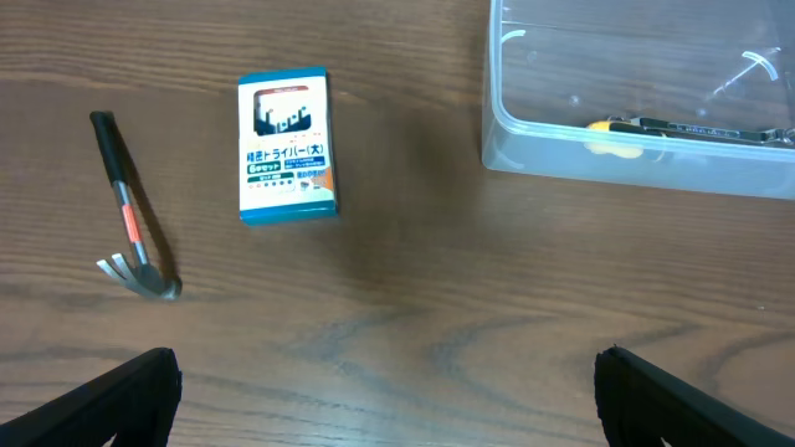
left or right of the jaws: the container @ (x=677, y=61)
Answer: right
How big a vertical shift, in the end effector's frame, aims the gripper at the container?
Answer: up: 0.043 m
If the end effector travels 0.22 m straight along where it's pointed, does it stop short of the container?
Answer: yep
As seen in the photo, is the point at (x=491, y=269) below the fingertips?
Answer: nope
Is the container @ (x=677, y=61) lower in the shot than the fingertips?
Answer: nope
